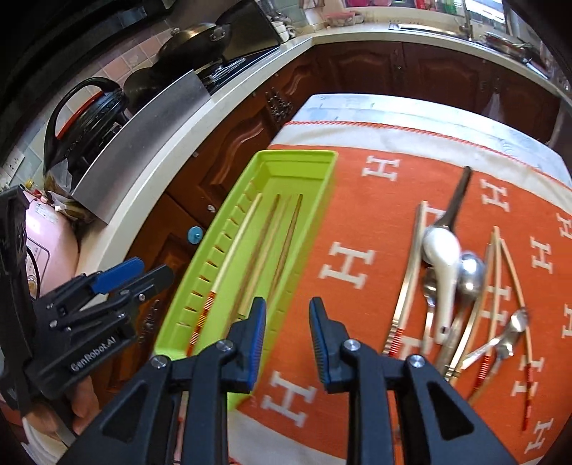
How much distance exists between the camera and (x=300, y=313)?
21.4cm

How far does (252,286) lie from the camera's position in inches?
9.63

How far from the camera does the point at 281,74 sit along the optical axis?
1.668 ft

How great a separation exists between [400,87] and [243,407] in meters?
1.032

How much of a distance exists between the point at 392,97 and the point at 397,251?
37.1 cm

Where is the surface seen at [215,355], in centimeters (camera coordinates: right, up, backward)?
(-2.6, -4.0, -7.0)

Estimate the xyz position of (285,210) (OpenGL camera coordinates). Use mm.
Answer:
(-2, 46, -280)

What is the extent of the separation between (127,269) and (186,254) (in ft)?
0.868

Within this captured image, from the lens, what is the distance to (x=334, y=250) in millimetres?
234

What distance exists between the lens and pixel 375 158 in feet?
0.905

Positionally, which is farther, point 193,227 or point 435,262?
point 193,227

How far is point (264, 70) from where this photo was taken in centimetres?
42.3

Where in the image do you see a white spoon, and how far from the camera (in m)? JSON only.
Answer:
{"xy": [442, 258], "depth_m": 0.170}

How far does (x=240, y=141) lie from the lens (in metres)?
0.476

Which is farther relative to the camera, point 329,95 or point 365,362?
point 329,95

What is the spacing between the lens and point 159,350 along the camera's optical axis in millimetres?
196

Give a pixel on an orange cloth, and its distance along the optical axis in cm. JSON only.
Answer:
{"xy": [375, 200], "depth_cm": 24.5}

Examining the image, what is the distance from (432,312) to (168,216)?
0.419 meters

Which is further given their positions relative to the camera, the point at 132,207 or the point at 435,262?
the point at 132,207
